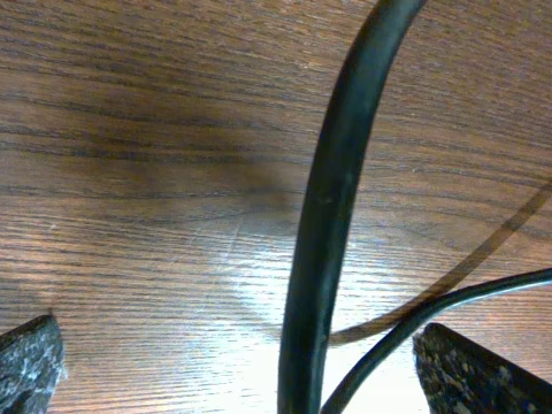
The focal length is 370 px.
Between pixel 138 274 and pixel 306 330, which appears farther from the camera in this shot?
pixel 138 274

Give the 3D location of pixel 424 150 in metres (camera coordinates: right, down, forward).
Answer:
(0.049, -0.019, 0.127)

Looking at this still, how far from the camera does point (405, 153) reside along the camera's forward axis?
12.4 centimetres

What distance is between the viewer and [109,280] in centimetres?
9.6

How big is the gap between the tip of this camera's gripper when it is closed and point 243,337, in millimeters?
25

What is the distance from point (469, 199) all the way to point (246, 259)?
8.7 centimetres

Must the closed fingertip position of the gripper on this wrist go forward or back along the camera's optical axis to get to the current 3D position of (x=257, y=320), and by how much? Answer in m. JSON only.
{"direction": "forward", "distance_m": 0.024}

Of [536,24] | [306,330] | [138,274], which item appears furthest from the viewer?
[536,24]

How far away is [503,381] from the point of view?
0.07 m

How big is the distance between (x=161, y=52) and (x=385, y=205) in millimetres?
83

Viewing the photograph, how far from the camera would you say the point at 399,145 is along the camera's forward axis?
0.12 meters

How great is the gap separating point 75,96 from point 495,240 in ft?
0.51

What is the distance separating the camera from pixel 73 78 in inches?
3.19

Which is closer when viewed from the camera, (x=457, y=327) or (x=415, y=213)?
(x=415, y=213)

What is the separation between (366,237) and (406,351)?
56mm

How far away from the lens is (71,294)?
9.3cm

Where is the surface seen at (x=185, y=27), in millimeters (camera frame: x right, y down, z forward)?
(-22, -43, 88)

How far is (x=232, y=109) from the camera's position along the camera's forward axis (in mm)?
98

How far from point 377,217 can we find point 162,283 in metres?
0.07

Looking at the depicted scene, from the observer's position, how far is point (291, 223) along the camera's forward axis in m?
0.11

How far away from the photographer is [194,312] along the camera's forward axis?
0.357 feet

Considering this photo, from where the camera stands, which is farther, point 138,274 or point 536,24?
point 536,24

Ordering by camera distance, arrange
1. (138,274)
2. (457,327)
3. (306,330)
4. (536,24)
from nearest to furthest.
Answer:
(306,330) → (138,274) → (536,24) → (457,327)

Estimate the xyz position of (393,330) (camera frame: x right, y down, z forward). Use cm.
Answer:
(4.4, 4.6, 14.3)

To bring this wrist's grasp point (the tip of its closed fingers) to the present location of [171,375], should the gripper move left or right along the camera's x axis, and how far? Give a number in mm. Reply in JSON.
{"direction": "left", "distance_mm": 23}

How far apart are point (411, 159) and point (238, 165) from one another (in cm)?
5.9

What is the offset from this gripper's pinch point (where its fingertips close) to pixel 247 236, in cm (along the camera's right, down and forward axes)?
(0.0, -2.5, 1.4)
